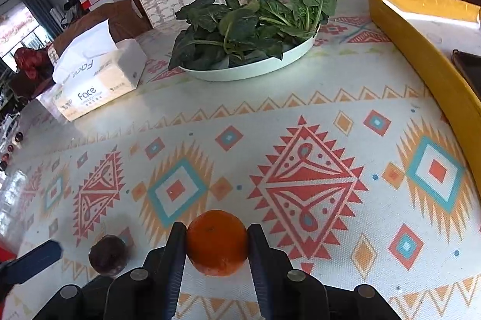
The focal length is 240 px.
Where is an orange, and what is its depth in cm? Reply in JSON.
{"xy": [216, 236], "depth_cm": 10.6}
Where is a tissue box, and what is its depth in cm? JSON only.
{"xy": [111, 75], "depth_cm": 27.3}
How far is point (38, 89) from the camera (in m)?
2.626
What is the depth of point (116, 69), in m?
0.267
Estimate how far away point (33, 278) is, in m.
0.177
